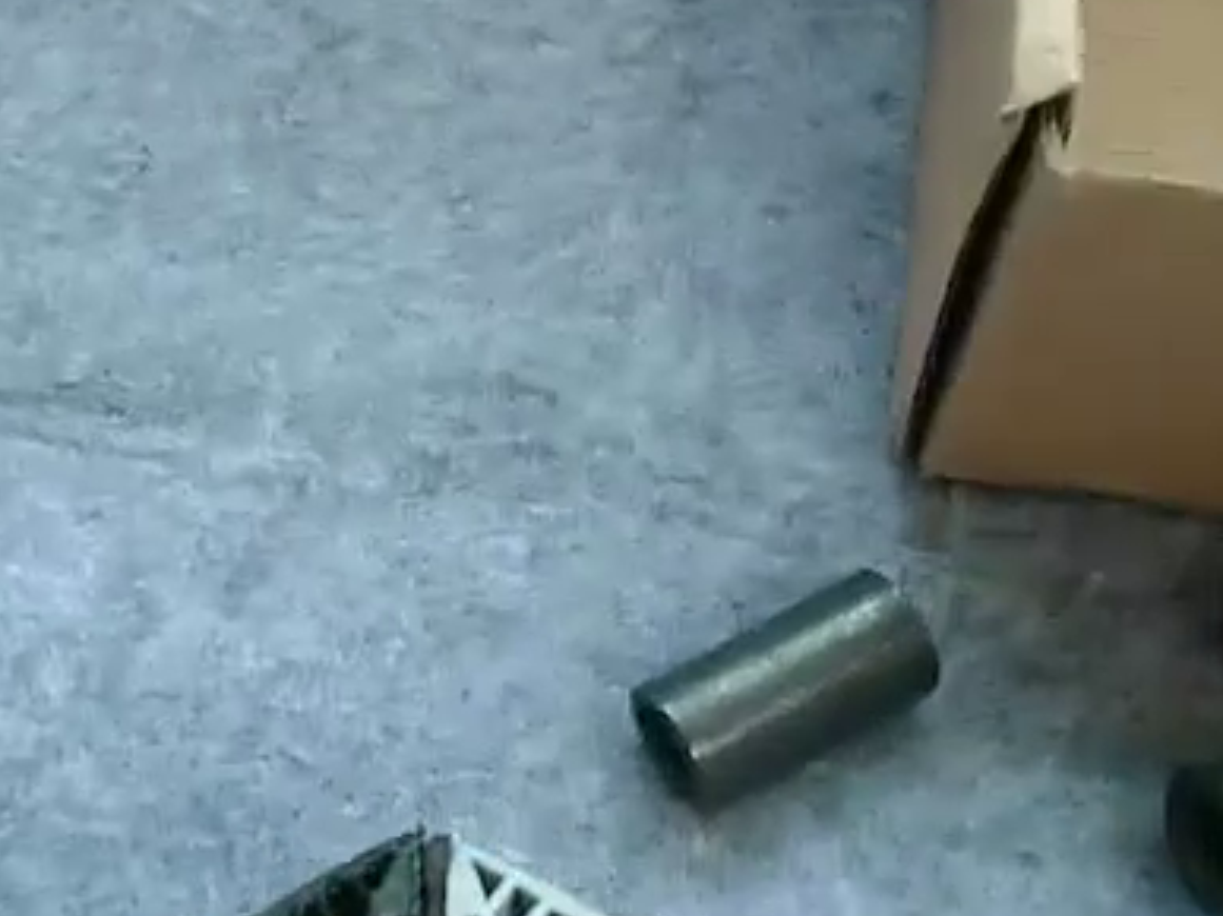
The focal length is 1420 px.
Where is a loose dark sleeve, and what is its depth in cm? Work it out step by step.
Pixel: (788, 687)
Endpoints: (656, 759), (924, 617)
Apparent span = sqrt((924 - 656)^2 + (759 - 617)^2) = 303 px
Physical span: about 3.6 cm
Depth = focal length * physical span / apparent span = 1420 * 3.6 / 303 = 16.9 cm
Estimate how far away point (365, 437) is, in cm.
20.4
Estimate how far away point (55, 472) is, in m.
0.205
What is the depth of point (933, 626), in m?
0.185
